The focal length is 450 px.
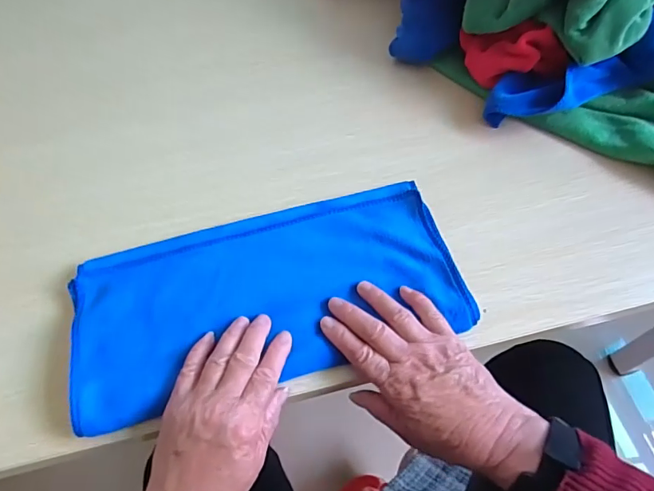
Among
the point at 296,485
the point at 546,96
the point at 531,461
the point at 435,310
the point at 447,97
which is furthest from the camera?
the point at 296,485

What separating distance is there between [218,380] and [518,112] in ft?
1.32

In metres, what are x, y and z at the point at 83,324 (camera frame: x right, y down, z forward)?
(-0.208, 0.067, 0.384)

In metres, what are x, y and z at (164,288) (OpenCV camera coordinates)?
(-0.146, 0.039, 0.404)

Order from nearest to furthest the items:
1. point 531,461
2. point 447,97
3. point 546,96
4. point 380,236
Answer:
point 531,461 < point 380,236 < point 546,96 < point 447,97

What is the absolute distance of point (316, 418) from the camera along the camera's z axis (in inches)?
43.15

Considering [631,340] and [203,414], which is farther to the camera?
[631,340]

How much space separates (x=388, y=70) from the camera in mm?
593

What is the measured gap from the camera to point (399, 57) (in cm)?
58.6

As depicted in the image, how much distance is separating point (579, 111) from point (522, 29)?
11.0 cm

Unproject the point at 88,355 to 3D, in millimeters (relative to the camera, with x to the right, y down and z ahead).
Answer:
(-194, 89, 365)

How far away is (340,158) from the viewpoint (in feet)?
1.71

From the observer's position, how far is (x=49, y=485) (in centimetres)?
84.7

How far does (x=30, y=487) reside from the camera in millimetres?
830

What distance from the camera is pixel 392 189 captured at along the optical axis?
0.46 m

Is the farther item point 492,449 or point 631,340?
point 631,340

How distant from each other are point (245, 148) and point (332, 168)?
118mm

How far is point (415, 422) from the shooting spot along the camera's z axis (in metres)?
0.33

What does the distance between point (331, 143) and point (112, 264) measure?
0.27 meters

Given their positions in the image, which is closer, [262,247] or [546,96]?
[262,247]

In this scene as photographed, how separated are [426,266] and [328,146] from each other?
0.21 m

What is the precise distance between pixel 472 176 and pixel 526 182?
0.06 meters

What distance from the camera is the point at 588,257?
1.405 ft
